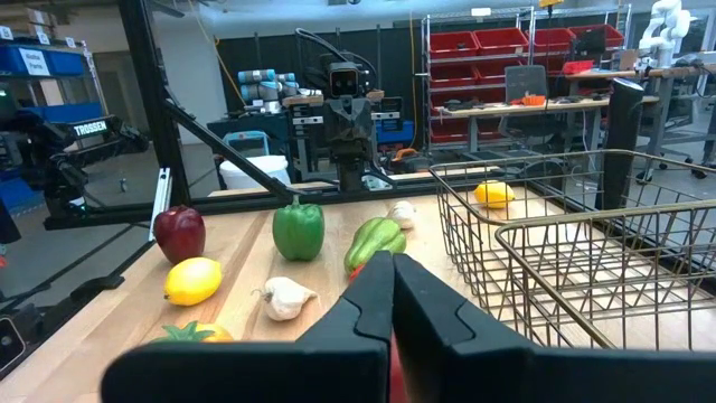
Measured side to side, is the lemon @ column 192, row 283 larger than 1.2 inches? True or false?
True
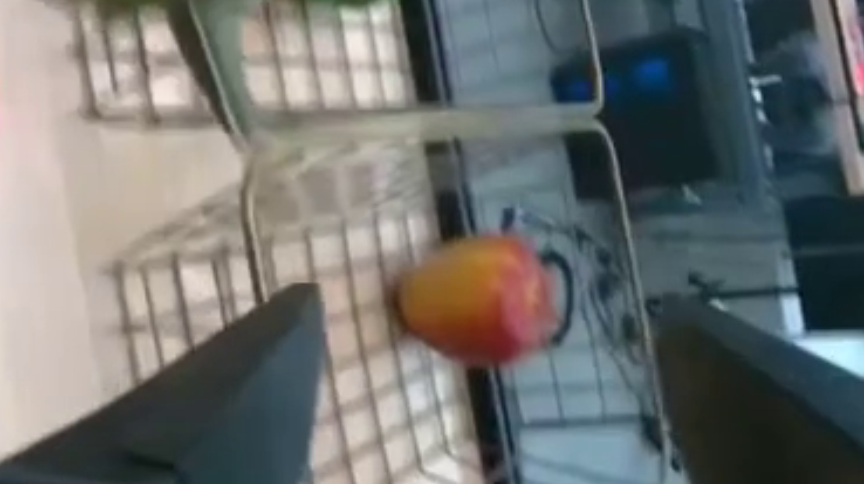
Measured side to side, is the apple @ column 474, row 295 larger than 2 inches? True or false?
True
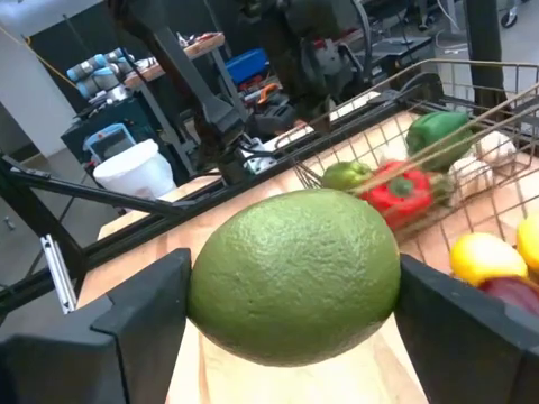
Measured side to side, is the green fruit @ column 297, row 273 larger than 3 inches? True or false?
False
